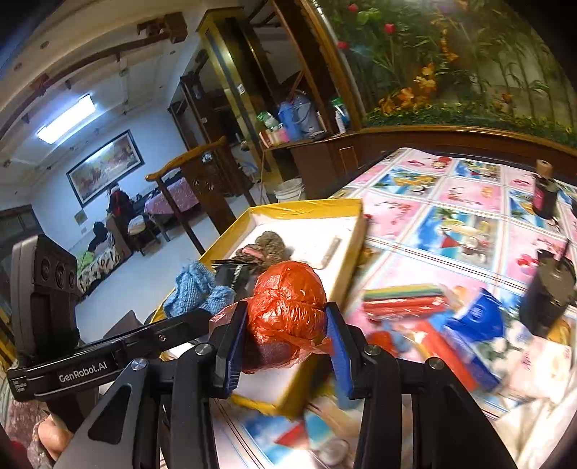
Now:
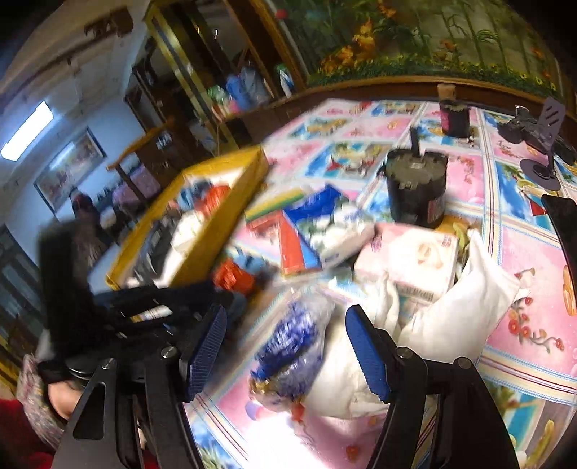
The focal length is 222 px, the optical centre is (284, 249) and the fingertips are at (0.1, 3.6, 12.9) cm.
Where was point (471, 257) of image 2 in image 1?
out of view
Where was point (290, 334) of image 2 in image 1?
out of view
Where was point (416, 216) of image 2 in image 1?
[547, 327]
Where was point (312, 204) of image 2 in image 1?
[478, 316]
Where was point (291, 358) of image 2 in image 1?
out of view
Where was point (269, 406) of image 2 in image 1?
out of view
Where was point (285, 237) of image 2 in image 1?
[442, 348]
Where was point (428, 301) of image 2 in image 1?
out of view
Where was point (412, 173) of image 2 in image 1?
[555, 284]
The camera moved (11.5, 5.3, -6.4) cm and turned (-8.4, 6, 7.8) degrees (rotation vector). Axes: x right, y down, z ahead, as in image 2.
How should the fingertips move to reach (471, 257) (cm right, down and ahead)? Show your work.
Same point in image 1: out of view, so can't triangulate
Depth ≈ 11.2 cm
Right of the camera ≈ 12.8 cm
Down from the camera ≈ 0.6 cm
Offset = (right, down, depth) − fingertips = (12.8, 0.6, 11.2) − (0.1, 3.6, 12.9) = (12.7, -3.0, -1.7) cm
Between the fingers? no
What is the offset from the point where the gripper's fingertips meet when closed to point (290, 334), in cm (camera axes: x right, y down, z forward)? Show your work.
Same point in image 1: out of view, so can't triangulate
Depth ≈ 12.5 cm
Right of the camera ≈ 0.3 cm
Down from the camera ≈ 5.1 cm
Offset = (right, down, depth) − fingertips = (0.3, 5.1, 12.5) − (0.1, 3.6, 12.9) = (0.2, 1.5, -0.4) cm
Between the fingers? maybe
